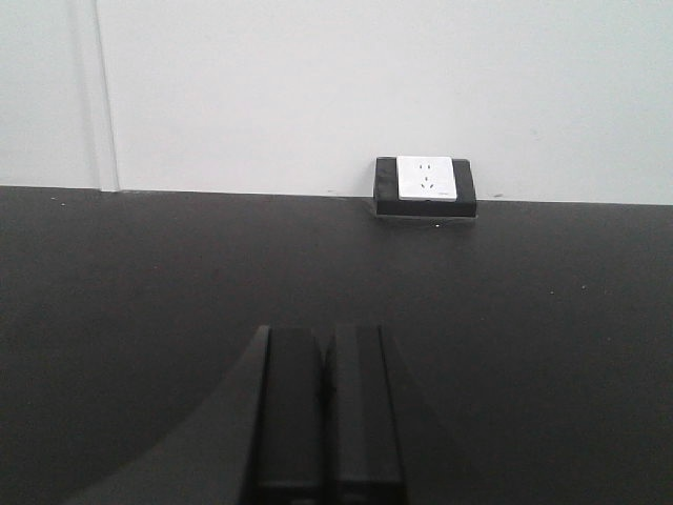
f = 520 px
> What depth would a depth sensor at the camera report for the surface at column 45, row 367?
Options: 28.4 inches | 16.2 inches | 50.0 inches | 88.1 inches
16.2 inches
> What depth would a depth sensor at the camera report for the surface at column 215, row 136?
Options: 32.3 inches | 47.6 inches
32.3 inches
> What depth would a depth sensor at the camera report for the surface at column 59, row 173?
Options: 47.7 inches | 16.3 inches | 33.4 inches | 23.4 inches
33.4 inches
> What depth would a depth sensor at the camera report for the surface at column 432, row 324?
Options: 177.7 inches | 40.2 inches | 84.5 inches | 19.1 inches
19.1 inches
